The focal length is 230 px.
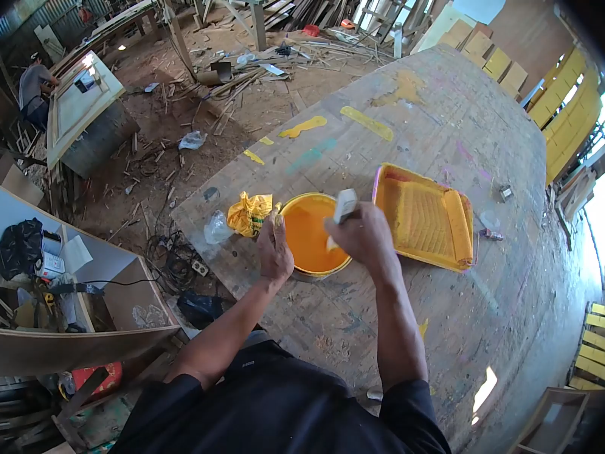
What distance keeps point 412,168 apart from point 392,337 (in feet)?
2.15

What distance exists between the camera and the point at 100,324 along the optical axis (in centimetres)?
117.4

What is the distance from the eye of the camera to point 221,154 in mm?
1636

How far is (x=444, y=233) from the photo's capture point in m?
0.66

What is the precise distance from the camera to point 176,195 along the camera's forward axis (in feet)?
5.02

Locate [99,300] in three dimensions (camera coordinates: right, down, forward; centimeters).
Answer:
(-154.3, 55.1, 119.9)

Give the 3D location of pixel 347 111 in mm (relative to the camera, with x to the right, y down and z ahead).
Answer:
(188, -463, 839)

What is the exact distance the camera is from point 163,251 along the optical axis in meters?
1.38

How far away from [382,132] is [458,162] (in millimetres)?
361

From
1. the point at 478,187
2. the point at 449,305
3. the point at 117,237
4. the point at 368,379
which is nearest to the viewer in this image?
the point at 368,379

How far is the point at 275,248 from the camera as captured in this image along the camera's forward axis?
17.19 inches

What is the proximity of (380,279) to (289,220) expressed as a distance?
0.34 m

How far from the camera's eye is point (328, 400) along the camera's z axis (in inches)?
11.26

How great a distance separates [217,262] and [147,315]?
3.414 ft

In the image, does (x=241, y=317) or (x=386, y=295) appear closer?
(x=386, y=295)

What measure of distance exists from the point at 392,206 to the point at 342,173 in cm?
19.7

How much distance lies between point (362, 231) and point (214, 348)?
319 millimetres

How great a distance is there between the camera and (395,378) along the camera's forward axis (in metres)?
0.32

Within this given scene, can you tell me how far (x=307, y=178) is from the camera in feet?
2.41

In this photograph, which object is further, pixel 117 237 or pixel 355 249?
pixel 117 237

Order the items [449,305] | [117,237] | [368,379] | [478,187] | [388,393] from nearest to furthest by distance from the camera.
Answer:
[388,393] → [368,379] → [449,305] → [478,187] → [117,237]

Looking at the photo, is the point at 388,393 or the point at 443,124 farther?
the point at 443,124

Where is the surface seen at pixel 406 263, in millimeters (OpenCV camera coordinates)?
(319, 107, 658)
